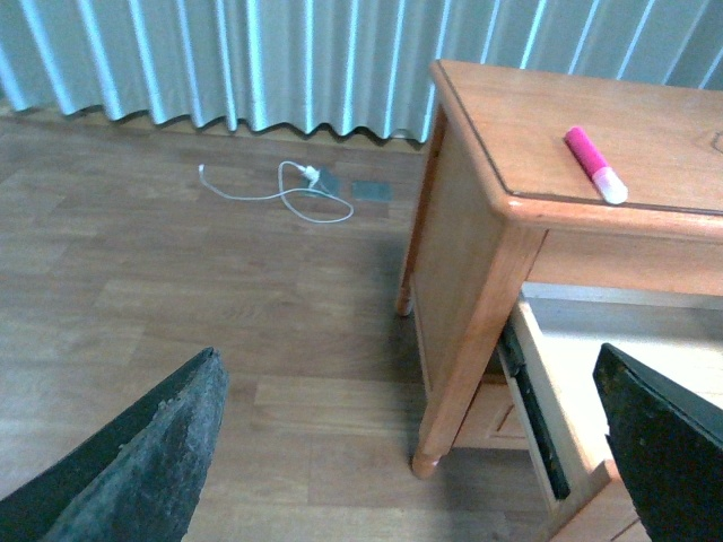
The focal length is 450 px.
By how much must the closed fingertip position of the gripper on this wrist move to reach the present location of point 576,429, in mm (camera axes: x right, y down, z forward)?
(159, 97, 246)

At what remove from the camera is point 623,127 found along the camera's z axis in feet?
1.714

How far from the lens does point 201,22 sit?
1429mm

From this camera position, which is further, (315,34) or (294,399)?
(315,34)

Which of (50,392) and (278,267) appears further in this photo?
(278,267)

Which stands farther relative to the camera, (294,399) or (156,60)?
(156,60)

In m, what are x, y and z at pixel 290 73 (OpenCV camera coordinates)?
(-0.249, -0.721, 1.589)

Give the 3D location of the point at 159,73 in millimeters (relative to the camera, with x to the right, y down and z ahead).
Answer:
(-694, -702, 1540)

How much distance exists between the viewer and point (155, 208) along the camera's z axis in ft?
4.094

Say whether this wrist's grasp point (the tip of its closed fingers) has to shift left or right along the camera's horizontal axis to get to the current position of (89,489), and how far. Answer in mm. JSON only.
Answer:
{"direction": "left", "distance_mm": 48}

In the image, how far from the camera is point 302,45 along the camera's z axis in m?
1.511

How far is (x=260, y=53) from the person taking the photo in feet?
4.986

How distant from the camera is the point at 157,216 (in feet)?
3.999

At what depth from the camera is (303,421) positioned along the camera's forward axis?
0.779 meters

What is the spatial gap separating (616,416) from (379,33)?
1695mm

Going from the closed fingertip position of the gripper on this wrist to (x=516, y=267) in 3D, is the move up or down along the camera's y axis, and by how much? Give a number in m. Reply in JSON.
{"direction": "up", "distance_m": 0.031}

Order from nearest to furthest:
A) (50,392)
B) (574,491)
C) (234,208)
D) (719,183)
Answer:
(574,491) → (719,183) → (50,392) → (234,208)

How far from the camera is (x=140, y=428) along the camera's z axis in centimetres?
7.4

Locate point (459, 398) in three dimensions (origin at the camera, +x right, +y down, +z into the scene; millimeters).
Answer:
(120, 148, 551)

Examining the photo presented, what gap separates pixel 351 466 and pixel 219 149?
123.6 centimetres

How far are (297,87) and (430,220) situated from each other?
110.0cm

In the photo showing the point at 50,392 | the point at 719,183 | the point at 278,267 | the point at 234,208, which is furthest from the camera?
the point at 234,208

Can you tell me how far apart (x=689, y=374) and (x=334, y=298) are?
0.685 meters

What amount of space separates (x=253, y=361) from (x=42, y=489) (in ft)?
2.735

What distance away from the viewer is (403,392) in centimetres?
84.7

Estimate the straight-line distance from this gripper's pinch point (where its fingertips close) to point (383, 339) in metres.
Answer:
0.856

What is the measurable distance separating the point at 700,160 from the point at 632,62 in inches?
50.33
